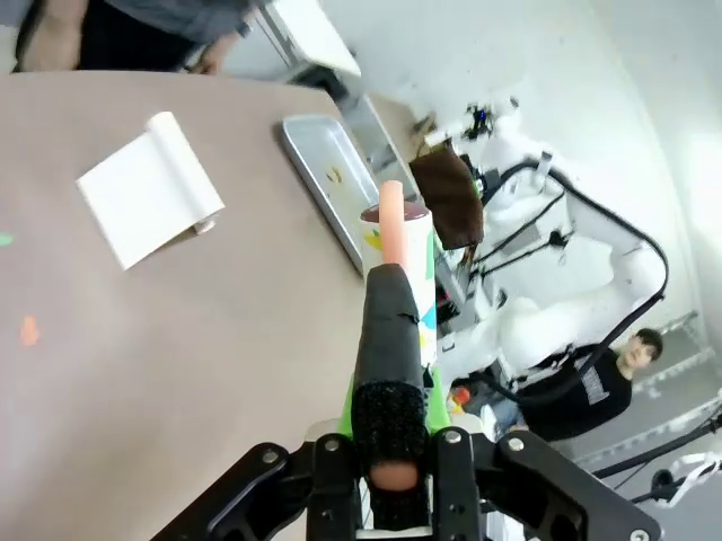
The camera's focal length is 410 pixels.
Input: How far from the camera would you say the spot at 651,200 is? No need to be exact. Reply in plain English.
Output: Measured from the camera, the spot at 651,200 is 3.3 m away.
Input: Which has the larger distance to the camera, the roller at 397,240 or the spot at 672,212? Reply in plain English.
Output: Between the roller at 397,240 and the spot at 672,212, the one lying at greater depth is the spot at 672,212.
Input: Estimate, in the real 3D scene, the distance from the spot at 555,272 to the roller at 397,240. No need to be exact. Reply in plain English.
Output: Measured point to point, the spot at 555,272 and the roller at 397,240 are 3.9 m apart.
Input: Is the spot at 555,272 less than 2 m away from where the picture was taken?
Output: nope
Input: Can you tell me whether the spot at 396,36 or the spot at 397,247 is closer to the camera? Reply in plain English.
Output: From the camera's viewpoint, the closer of the spot at 396,36 and the spot at 397,247 is the spot at 397,247.
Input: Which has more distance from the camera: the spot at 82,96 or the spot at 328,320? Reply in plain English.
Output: Depth comparison of the spot at 328,320 and the spot at 82,96: the farther is the spot at 328,320.
